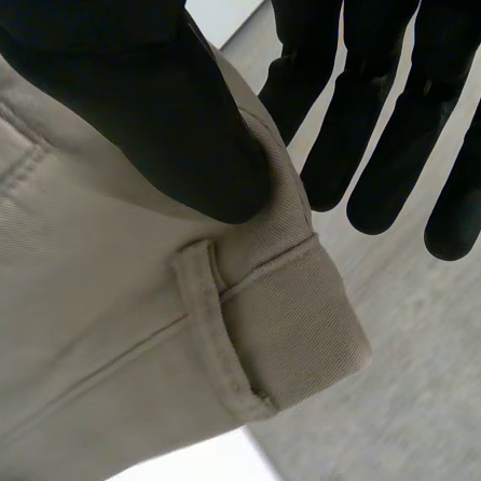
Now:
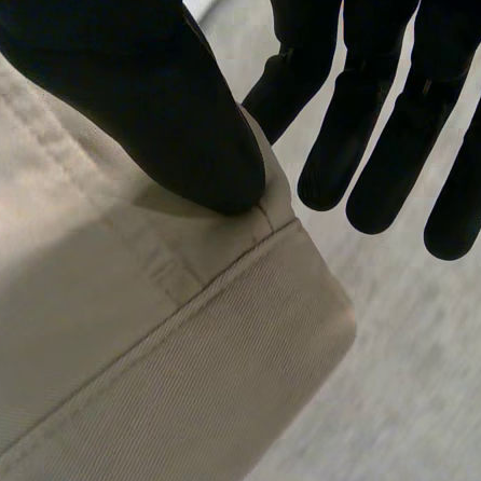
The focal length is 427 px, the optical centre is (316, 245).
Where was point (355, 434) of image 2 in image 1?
[398, 390]
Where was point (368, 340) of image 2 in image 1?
[423, 306]
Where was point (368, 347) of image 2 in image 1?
[422, 313]
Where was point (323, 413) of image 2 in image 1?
[370, 366]
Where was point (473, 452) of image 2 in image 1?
out of view
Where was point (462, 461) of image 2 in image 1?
out of view
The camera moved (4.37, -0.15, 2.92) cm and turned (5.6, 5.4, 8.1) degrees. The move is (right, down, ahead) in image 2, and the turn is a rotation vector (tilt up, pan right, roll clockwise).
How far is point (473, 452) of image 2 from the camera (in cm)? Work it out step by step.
In image 1: out of view, so can't triangulate
Depth by eye ≈ 54.6 cm
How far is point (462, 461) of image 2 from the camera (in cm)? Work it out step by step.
In image 1: out of view, so can't triangulate
Depth by eye ≈ 54.8 cm
